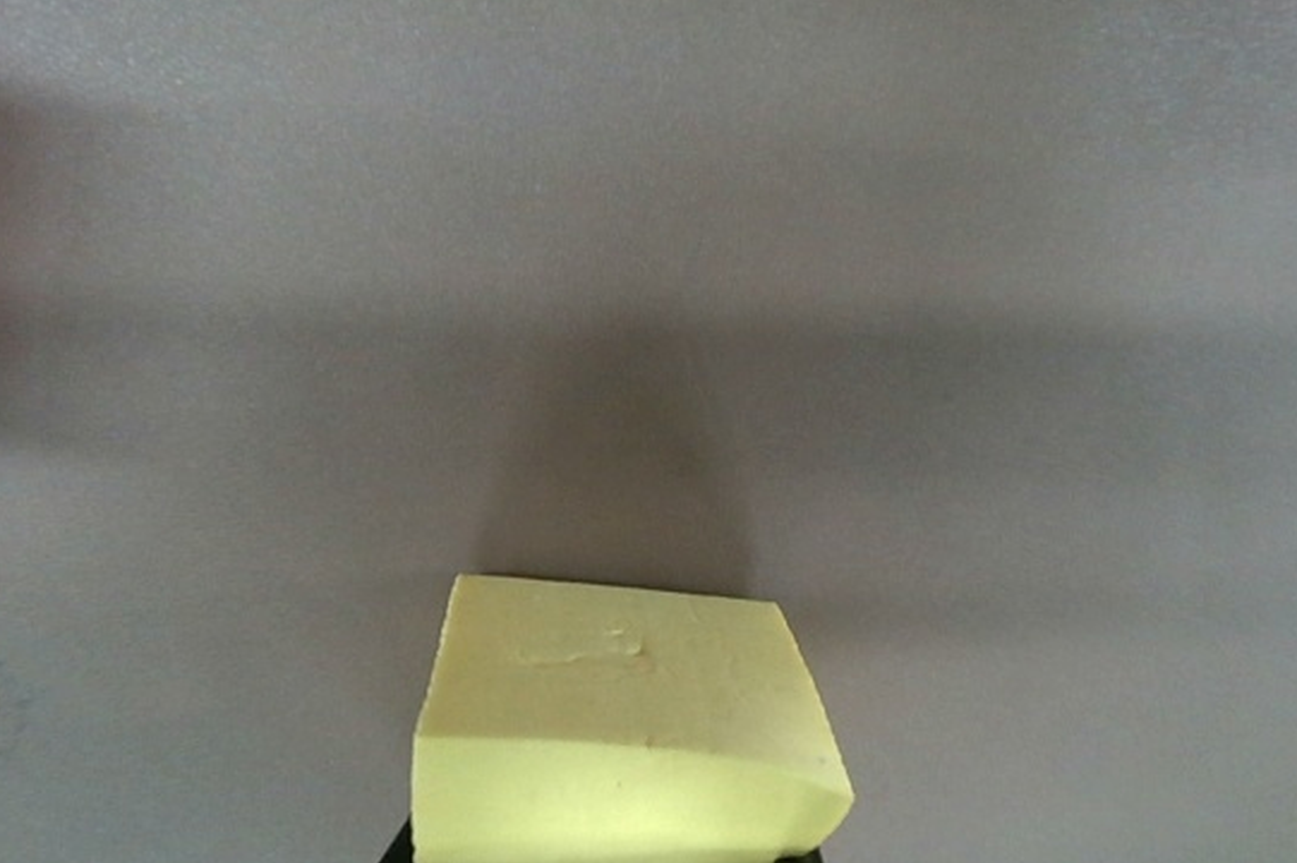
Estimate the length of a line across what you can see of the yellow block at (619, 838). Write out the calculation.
Real size: about 5.3 cm
Edge pixels: (412, 826), (807, 850)
Apparent size = sqrt((807 - 412)^2 + (850 - 826)^2) = 396 px
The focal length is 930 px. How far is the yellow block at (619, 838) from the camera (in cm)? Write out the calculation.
Depth = focal length * real size / apparent size = 930 * 5.3 / 396 = 12.4 cm
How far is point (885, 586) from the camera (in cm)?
19.1
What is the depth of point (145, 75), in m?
0.146
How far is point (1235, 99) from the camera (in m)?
0.166
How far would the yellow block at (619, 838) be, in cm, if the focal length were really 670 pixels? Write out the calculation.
Depth = focal length * real size / apparent size = 670 * 5.3 / 396 = 9.0 cm
